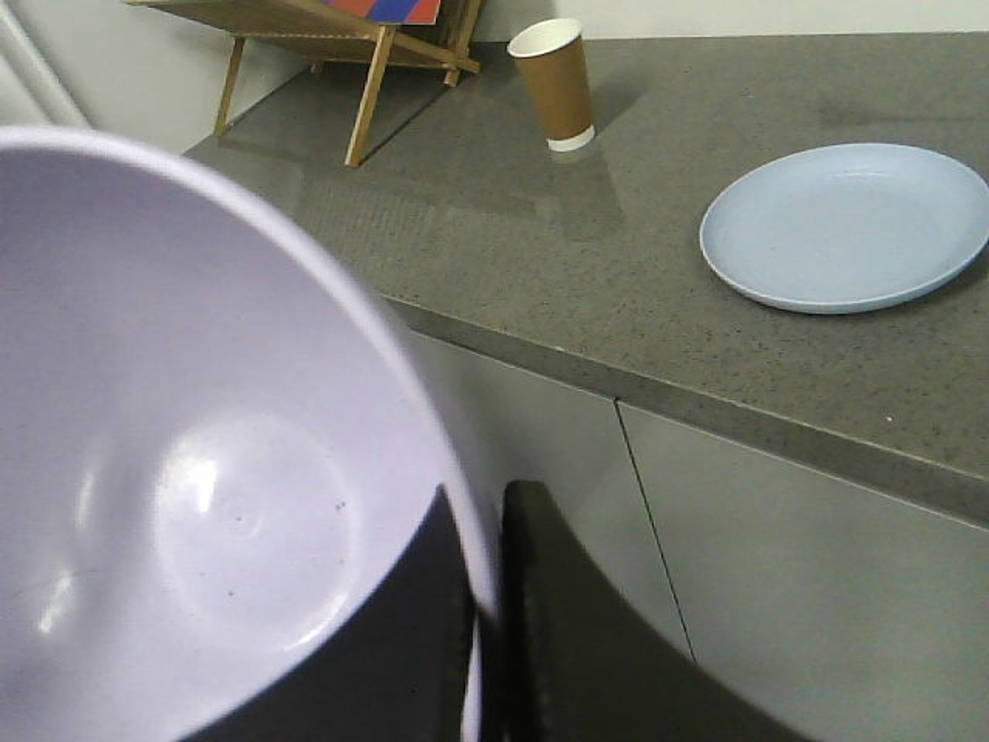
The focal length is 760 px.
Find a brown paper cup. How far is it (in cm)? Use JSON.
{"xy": [552, 85], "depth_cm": 87.5}
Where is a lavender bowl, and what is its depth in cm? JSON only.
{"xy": [184, 462], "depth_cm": 16.2}
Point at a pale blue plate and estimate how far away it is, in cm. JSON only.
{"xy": [846, 228], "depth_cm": 66.1}
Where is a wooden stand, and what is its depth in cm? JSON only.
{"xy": [350, 40], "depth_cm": 111.7}
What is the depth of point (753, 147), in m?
0.813
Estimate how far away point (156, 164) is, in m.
0.113
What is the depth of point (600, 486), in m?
0.831
